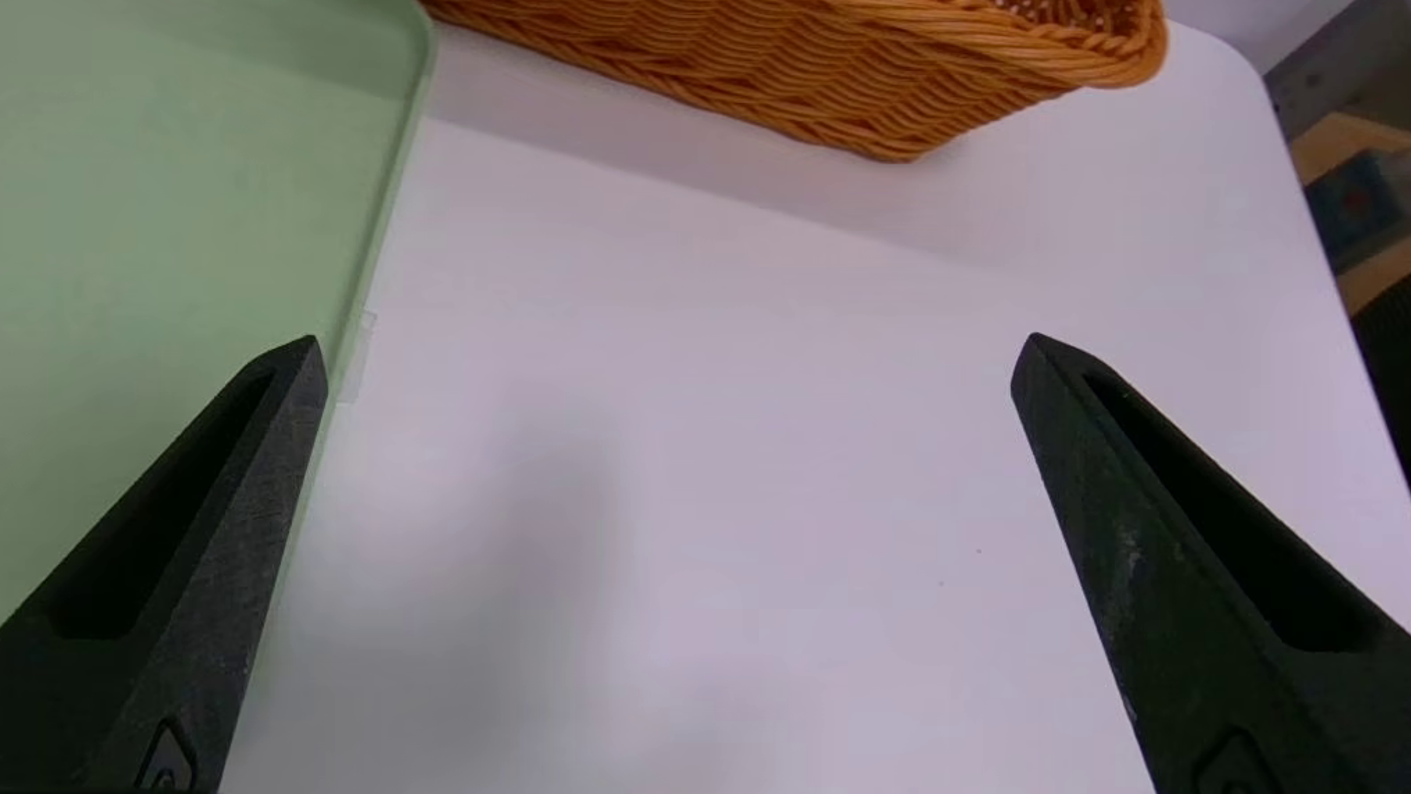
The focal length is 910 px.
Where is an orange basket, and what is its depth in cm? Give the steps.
Pixel: (776, 24)
Opposite edges: (469, 29), (1168, 29)
Size in pixels = 1168 − 469 = 699 px
True size ≈ 23.6 cm
Depth = focal length × true size / size in pixels = 910 × 23.6 / 699 = 30.7 cm
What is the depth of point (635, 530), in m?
0.257
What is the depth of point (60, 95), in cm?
27.2
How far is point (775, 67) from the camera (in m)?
0.313
